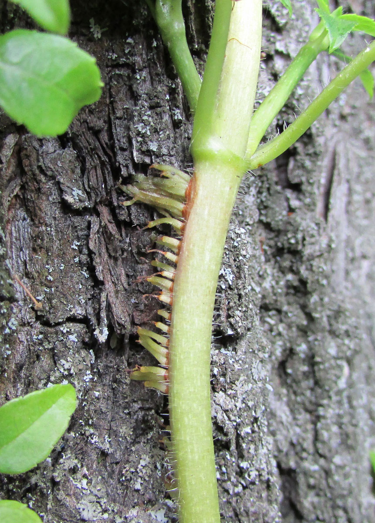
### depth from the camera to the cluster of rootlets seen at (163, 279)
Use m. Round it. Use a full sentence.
Looking through the camera, the cluster of rootlets seen at (163, 279) is about 0.06 metres away.

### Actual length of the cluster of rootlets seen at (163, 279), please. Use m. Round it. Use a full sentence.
Physically, the cluster of rootlets seen at (163, 279) is about 0.02 metres in length.

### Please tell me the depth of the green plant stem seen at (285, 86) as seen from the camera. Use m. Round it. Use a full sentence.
The distance between the lens and the green plant stem seen at (285, 86) is 0.06 metres.

